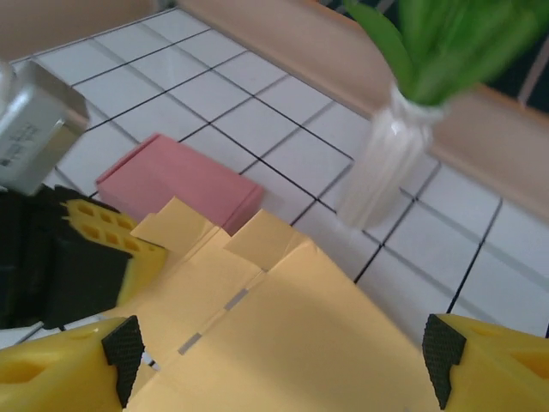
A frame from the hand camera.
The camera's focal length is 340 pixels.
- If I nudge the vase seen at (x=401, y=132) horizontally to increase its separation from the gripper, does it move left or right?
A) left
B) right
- B) right
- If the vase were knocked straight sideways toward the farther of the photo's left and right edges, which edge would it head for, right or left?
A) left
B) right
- A) left
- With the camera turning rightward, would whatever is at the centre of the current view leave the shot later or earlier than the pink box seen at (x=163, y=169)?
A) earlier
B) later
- B) later
